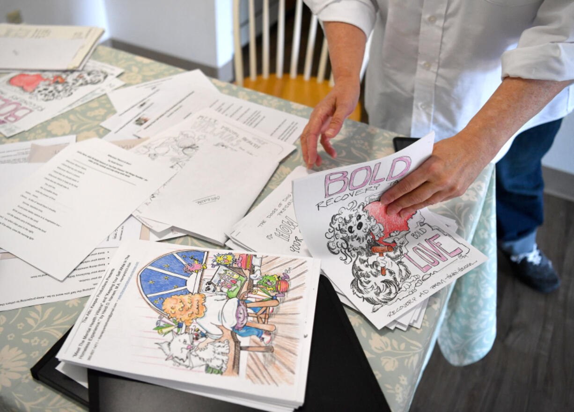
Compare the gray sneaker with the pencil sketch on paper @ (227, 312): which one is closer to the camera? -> the pencil sketch on paper
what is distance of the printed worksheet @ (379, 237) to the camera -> 0.851 metres
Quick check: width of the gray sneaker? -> 0.107 metres
